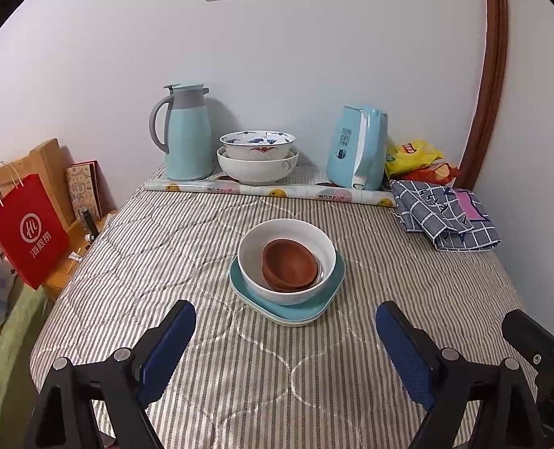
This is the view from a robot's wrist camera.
range to the point at (154, 205) = 512 mm
the point at (284, 37) camera depth = 499 mm
estimated depth of the point at (110, 174) = 725 mm
the point at (207, 307)/the point at (229, 249) closer to camera = the point at (207, 307)
distance camera to the point at (333, 235) = 456 mm
the point at (482, 143) camera distance = 564 mm
